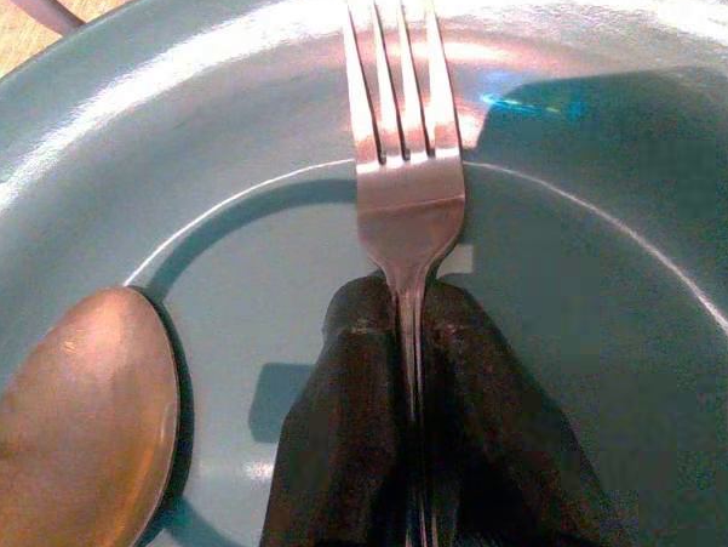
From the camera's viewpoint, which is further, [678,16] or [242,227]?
[242,227]

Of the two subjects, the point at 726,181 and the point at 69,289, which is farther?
the point at 69,289

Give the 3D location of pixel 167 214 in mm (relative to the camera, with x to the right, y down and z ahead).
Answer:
(-42, -13, 105)

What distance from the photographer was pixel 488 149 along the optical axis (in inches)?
3.95

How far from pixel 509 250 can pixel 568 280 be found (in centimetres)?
1.3

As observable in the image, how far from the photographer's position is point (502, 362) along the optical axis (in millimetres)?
70

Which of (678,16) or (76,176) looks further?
(76,176)

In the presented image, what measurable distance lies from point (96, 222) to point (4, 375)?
0.124ft

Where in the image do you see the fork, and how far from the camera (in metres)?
(400, 143), 0.101 metres

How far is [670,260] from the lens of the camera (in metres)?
0.095

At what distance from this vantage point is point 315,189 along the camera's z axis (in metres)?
0.113

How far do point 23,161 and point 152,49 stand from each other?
38mm

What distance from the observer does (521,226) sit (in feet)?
0.337

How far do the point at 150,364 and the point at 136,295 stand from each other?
0.017 metres

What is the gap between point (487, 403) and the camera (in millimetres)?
63

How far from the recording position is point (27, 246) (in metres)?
0.111

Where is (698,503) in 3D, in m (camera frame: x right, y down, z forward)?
(0.056, 0.039, 0.083)

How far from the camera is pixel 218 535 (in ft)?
0.299
